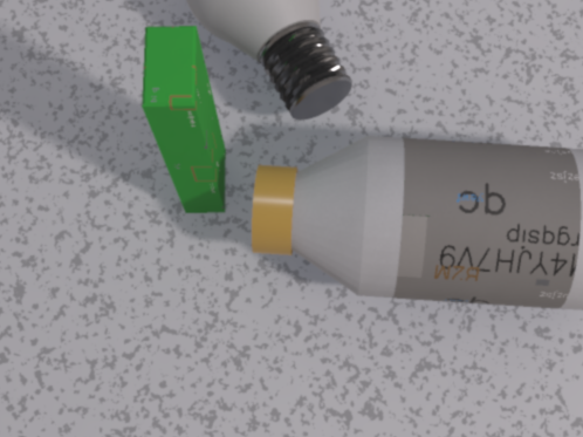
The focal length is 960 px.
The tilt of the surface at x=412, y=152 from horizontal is 34°.
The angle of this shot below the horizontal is 72°.
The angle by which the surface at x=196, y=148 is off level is 90°.
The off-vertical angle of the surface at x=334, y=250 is 33°.
